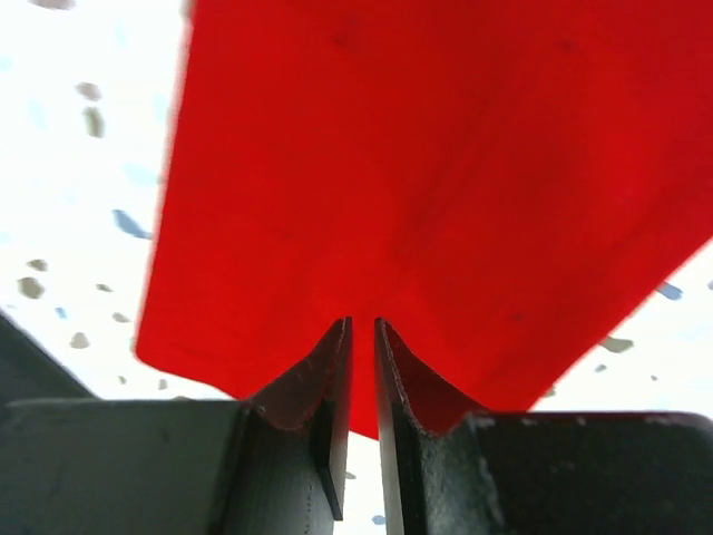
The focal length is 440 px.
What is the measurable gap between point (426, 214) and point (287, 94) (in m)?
0.070

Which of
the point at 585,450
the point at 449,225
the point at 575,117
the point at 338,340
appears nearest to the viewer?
the point at 585,450

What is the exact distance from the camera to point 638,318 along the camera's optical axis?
7.51 inches

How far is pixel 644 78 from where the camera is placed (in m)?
0.139

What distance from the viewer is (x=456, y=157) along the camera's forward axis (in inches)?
6.41

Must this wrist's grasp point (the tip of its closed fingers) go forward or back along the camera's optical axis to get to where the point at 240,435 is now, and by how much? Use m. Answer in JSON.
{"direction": "back", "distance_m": 0.117}

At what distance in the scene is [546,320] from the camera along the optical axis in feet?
0.650

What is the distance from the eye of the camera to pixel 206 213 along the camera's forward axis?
19.3 cm

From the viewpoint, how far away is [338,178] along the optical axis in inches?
6.90

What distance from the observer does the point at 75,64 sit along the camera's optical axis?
16.6cm

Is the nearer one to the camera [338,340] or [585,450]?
[585,450]

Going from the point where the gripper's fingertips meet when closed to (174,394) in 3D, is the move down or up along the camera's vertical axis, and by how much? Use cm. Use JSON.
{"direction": "down", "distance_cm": 5.8}

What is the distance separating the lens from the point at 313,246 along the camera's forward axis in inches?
7.67

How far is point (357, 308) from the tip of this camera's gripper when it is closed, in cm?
6.0

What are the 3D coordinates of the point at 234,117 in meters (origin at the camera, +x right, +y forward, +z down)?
(-0.050, 0.167, -0.060)

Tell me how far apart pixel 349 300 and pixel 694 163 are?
14.4 cm

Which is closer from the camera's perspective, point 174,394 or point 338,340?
point 338,340

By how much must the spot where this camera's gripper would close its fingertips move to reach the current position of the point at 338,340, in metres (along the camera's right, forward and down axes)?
(-0.006, -0.031, 0.000)

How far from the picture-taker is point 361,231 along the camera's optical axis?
0.614ft

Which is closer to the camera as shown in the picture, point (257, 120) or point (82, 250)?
point (257, 120)

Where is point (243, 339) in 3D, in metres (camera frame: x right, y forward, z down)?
(-0.065, 0.233, 0.035)

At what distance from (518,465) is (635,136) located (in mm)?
156

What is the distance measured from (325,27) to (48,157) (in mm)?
140

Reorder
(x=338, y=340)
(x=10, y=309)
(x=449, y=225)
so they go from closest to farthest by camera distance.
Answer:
1. (x=338, y=340)
2. (x=449, y=225)
3. (x=10, y=309)

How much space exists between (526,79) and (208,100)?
0.115 metres

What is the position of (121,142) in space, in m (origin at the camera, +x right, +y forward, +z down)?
(-0.102, 0.182, -0.056)

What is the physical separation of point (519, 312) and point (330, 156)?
0.108 meters
